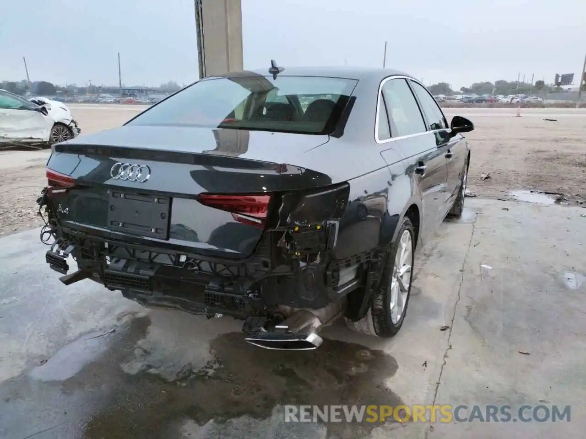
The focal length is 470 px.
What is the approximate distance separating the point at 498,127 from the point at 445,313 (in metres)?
17.4

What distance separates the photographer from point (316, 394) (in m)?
2.50

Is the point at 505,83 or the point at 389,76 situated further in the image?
the point at 505,83

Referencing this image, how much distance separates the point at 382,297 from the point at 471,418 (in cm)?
74

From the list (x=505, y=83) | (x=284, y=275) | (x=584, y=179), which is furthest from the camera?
(x=505, y=83)

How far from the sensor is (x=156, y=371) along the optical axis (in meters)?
2.71

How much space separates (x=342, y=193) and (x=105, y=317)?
6.86 feet

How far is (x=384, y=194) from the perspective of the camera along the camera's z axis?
8.26 feet

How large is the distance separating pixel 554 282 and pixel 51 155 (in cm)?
379

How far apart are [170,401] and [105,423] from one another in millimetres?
318

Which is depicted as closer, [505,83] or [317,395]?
[317,395]

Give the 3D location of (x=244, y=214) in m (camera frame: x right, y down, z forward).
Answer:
(-0.21, -0.02, 2.01)

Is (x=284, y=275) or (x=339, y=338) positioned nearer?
(x=284, y=275)

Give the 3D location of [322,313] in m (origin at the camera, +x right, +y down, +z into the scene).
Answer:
(0.15, 0.47, 2.36)

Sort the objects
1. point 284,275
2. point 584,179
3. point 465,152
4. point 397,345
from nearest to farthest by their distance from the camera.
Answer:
1. point 284,275
2. point 397,345
3. point 465,152
4. point 584,179

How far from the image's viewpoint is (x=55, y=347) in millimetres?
2936

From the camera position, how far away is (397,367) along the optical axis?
2727 mm

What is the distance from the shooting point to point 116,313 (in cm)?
337

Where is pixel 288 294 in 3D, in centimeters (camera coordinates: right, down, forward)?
(-2, 34, 214)

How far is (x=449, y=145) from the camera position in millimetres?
4184

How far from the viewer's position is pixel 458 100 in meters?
55.3

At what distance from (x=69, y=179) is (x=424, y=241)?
8.20 ft

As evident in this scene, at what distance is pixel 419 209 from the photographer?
316 cm
